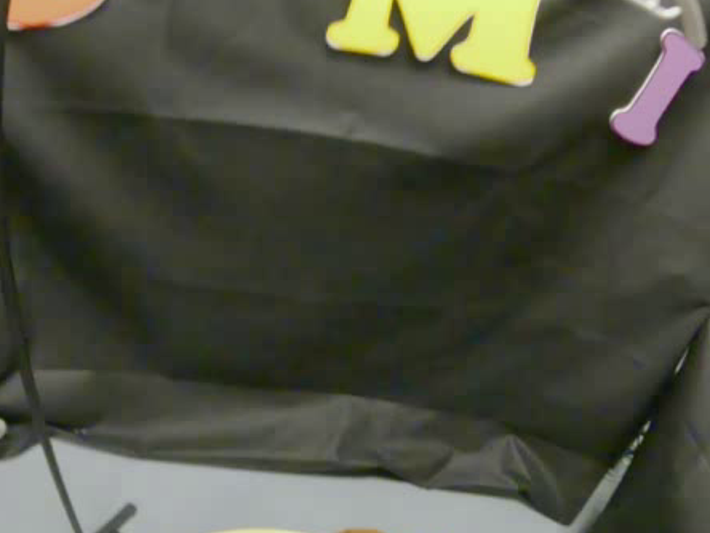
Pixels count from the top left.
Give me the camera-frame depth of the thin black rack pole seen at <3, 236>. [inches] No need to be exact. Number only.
17
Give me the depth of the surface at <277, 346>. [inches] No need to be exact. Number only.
38
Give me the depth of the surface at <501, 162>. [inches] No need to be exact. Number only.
31
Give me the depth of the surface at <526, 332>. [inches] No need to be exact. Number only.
37
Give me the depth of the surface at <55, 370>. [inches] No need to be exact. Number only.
40
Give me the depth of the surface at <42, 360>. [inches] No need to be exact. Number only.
39
